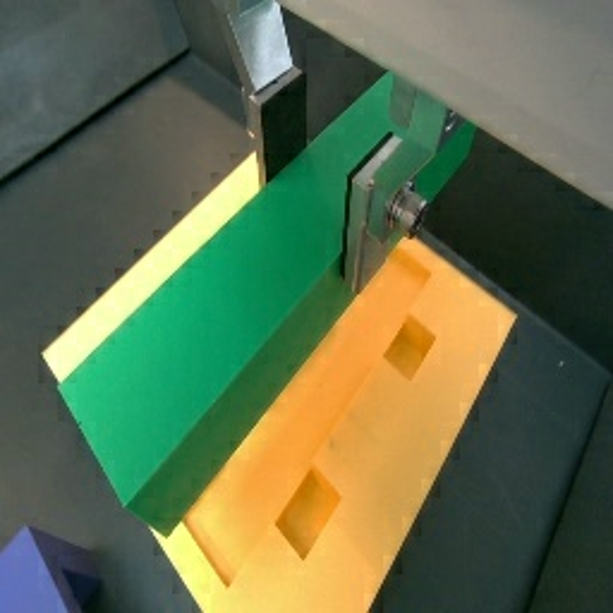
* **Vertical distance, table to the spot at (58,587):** 6.5 centimeters
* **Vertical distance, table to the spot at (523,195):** 7.3 centimeters
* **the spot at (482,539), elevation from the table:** 0.0 centimeters
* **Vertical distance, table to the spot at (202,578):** 5.4 centimeters
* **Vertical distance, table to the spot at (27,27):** 6.6 centimeters
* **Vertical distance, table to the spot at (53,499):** 0.0 centimeters
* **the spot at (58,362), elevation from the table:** 5.4 centimeters
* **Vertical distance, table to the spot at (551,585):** 1.6 centimeters
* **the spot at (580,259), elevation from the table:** 5.8 centimeters
